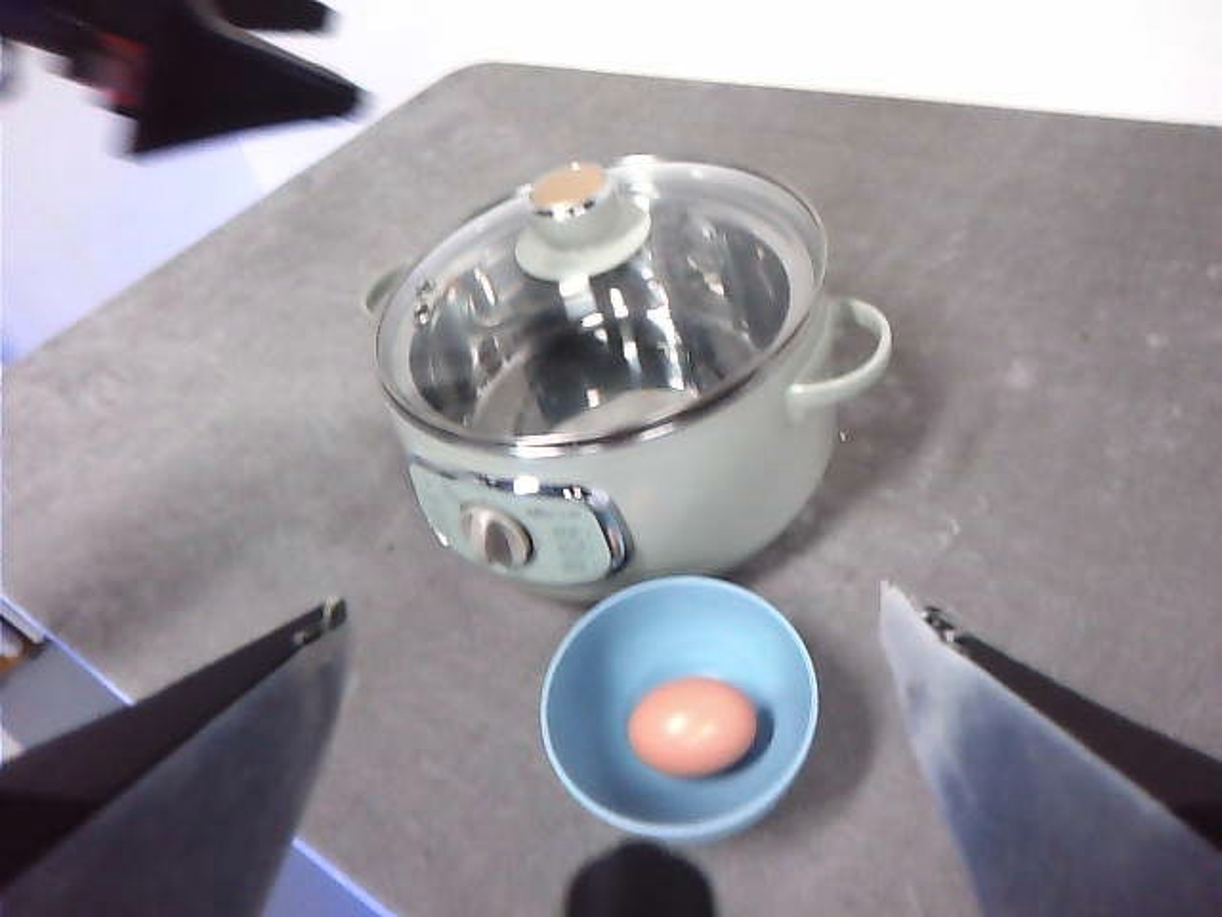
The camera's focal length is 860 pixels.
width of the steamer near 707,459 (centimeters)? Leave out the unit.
25
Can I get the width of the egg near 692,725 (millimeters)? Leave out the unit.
59
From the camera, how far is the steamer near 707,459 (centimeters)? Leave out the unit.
39
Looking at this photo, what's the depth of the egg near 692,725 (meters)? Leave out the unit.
0.38
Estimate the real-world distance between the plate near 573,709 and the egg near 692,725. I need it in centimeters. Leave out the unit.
6
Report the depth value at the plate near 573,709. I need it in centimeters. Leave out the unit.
40
